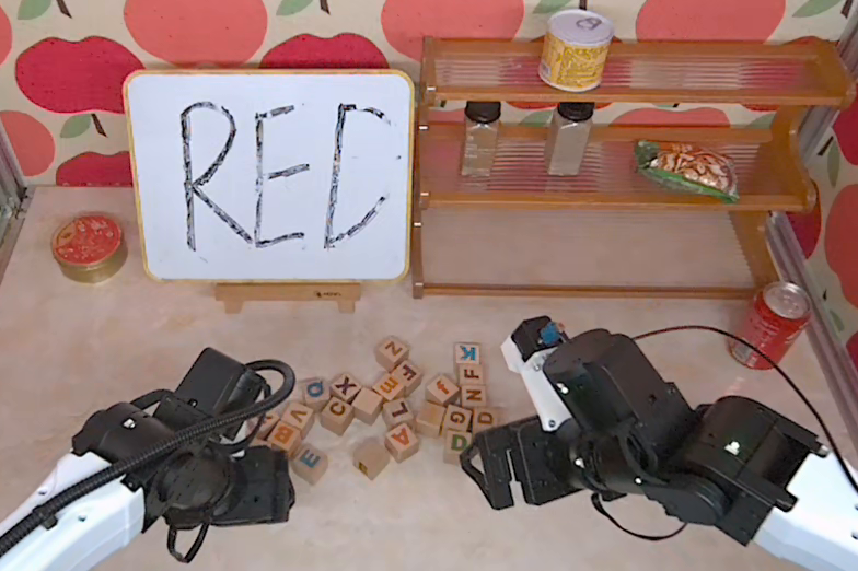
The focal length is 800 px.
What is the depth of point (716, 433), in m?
0.519
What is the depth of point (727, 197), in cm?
95.5
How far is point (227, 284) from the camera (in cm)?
104.9
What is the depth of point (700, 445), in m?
0.518
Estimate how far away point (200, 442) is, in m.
0.622
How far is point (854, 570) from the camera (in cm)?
46.9
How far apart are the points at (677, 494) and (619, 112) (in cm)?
77.2
